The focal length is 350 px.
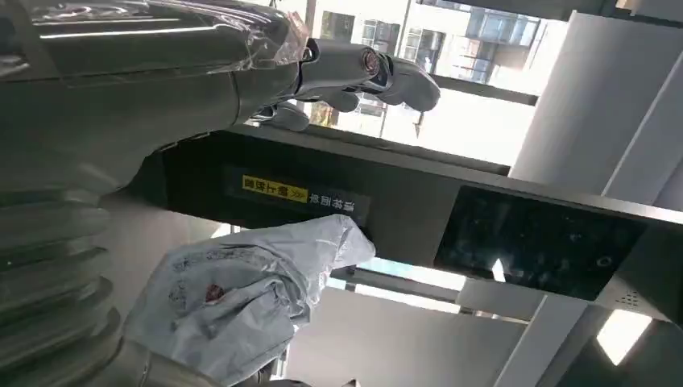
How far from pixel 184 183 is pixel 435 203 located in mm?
361

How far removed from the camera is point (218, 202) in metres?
0.512

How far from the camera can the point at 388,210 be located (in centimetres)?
47.0

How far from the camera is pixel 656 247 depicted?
0.420 metres

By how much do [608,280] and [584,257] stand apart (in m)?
0.050

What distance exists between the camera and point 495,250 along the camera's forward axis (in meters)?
0.468

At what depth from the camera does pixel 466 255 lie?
1.574ft

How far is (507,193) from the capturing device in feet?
1.412

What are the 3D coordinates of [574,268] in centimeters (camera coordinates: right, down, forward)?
(30.5, 9.8, 45.7)

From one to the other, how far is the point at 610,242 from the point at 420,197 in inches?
9.59

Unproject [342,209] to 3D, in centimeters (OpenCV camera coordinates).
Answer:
(-0.6, 2.0, 48.0)

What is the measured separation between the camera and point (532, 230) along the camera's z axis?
44.5 centimetres

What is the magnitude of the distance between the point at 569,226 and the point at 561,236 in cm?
1.6

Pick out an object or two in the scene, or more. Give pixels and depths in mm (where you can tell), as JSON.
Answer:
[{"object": "black stand", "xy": [386, 202], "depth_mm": 466}, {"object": "crumpled grey parcel", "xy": [242, 302]}, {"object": "yellow label", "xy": [275, 188], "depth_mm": 483}, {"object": "dark screen", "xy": [536, 243], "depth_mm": 451}]

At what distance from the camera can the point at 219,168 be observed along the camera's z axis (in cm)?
48.6
